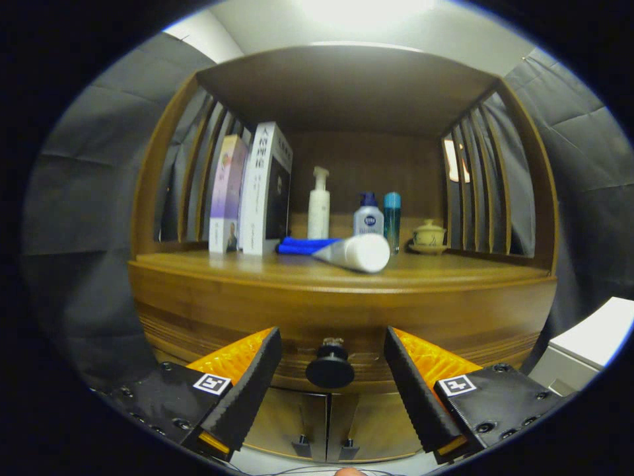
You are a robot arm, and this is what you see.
Ranking the white pump bottle near [319, 204] and the white tube near [357, 252] by depth, the farther comes out as the white pump bottle.
From the lens, the point at [397, 112] is about 0.39 meters away.
Measured from the camera, the farther of the teal bottle near [391, 214] and the black drawer knob near [329, 367] is the teal bottle.
In camera coordinates, the cabinet near [341, 297] has a depth of 0.17 meters.
The estimated depth of the blue cloth near [304, 246] from the camera is 0.36 meters.
The distance between the lens and the point at [317, 151] is 0.53 meters.
